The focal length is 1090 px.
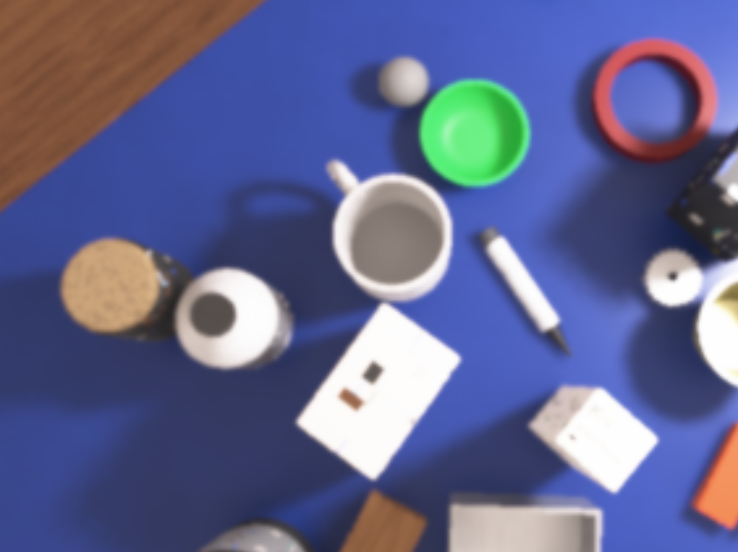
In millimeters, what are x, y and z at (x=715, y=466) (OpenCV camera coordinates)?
(268, 147, 838)

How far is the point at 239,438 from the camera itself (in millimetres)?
878

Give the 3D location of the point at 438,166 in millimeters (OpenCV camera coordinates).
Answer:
(55, -87, 858)

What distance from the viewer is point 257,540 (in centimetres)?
76.6

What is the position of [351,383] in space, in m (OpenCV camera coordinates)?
(-0.010, 0.068, 0.716)

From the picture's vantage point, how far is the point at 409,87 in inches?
33.78

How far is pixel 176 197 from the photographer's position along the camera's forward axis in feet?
2.948

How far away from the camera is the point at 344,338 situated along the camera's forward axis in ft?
2.887

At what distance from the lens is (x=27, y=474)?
0.885 metres

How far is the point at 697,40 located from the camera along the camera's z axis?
88.5 cm

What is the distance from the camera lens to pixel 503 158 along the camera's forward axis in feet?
2.875

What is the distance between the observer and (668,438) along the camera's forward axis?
0.858 metres
